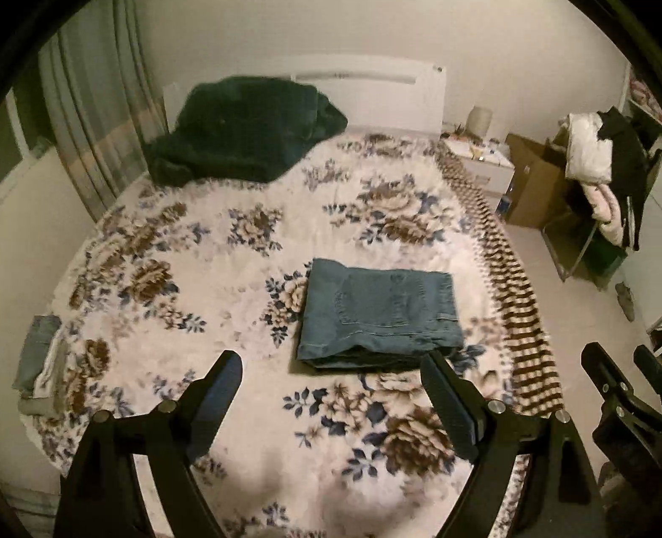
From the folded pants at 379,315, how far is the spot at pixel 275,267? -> It's about 280 millimeters.
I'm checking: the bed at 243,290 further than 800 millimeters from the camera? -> No
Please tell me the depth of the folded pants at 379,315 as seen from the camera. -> Roughly 470 millimeters from the viewpoint.
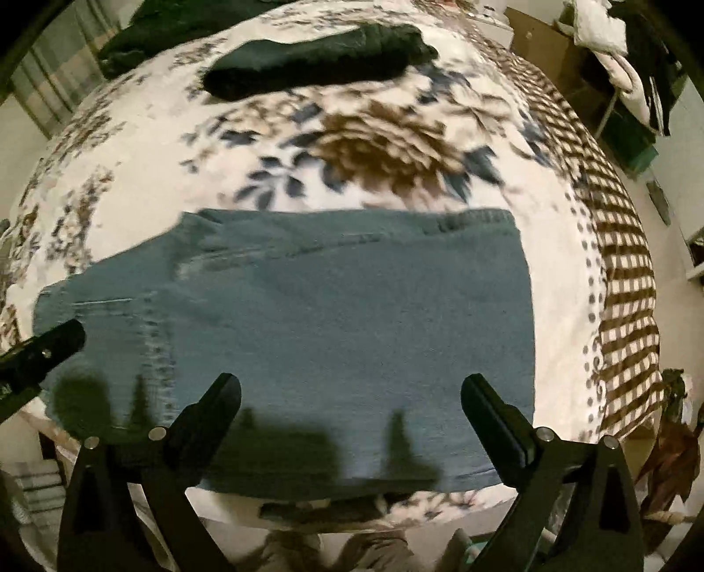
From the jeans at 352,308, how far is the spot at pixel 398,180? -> It's about 124 millimeters.
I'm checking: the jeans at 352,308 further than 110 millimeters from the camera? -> Yes
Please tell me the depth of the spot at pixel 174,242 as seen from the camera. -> Roughly 202 millimeters from the viewpoint.
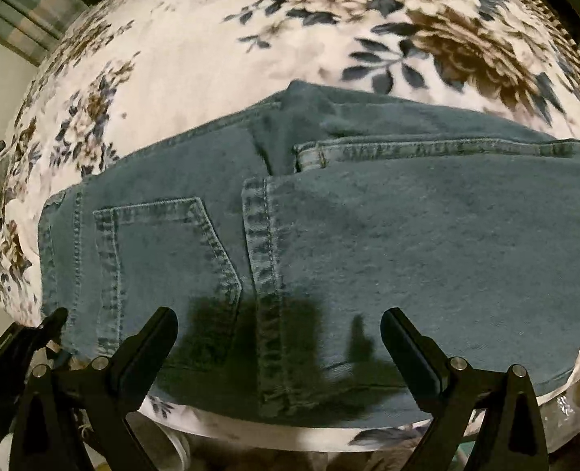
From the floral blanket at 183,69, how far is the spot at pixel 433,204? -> It's about 265 millimeters.
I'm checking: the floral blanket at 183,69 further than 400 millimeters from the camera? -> No
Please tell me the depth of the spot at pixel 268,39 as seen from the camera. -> Roughly 185 millimeters from the viewpoint.
